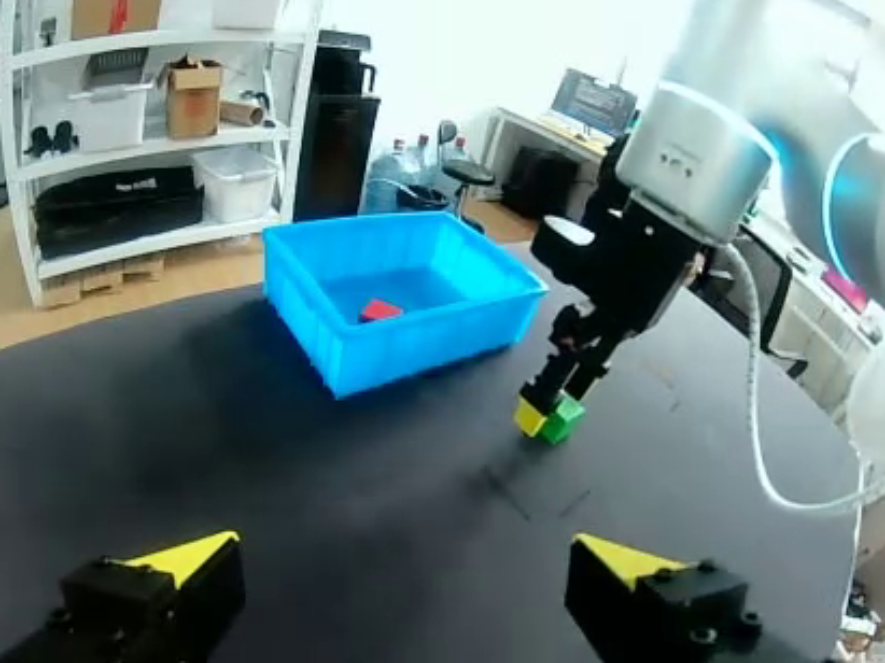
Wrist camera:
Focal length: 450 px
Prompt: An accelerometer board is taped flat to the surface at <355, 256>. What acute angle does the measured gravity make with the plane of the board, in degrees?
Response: 5°

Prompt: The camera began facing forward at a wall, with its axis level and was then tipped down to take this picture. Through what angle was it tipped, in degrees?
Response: 33°

